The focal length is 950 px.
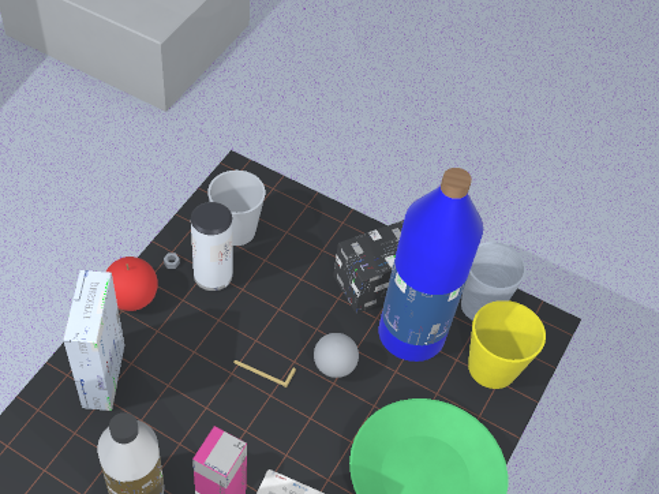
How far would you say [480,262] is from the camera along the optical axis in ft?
4.18

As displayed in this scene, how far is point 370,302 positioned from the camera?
4.189 ft

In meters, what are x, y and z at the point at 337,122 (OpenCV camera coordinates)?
(0.020, -0.326, 2.513)

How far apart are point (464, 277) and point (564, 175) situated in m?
1.42

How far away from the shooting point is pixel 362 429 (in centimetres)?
115.5

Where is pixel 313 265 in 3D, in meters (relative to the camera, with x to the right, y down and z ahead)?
(-0.023, 0.026, 1.325)

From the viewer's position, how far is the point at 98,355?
41.54 inches

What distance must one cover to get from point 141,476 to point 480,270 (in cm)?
53.5

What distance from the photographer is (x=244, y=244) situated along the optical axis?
4.385 ft

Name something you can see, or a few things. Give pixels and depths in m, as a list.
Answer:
- ball (336,355): 1.181 m
- plate (429,472): 1.152 m
- box (221,474): 0.934 m
- cup (239,199): 1.340 m

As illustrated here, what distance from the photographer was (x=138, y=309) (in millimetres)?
1234

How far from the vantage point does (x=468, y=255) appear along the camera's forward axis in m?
1.08

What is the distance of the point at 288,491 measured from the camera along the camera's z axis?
3.688 ft
